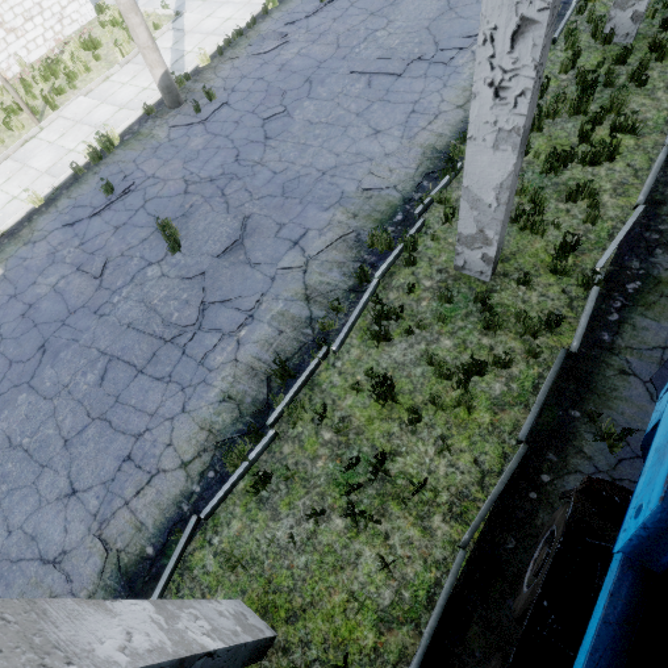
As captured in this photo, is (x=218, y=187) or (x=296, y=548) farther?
(x=218, y=187)

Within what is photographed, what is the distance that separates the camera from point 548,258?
22.6 feet

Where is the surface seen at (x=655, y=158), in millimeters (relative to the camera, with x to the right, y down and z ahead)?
(5459, -2971, 7634)

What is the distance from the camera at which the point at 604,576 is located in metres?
3.37

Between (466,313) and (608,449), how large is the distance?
2544 mm

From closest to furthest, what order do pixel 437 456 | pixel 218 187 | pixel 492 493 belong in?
pixel 492 493 < pixel 437 456 < pixel 218 187

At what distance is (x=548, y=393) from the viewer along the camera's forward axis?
5.71 m

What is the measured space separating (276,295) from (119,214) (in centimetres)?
489

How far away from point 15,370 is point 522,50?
9.07 m

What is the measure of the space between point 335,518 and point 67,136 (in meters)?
13.0

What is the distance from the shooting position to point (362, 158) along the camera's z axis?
9.05m

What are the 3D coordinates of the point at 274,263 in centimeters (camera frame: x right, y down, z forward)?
(-113, -129, 786)

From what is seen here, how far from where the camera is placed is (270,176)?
9288 millimetres

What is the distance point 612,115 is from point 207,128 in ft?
29.1

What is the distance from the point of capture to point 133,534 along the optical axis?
556 cm

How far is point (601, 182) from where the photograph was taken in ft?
24.8

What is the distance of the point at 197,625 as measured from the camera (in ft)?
11.1

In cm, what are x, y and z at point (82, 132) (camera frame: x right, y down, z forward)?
(-723, -575, 1196)

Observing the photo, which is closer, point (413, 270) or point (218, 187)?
point (413, 270)

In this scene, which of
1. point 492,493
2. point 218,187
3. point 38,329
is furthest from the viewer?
point 218,187

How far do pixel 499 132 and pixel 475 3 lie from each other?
31.0ft

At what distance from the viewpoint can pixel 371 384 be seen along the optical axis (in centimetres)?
620

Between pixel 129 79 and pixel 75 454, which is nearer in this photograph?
pixel 75 454
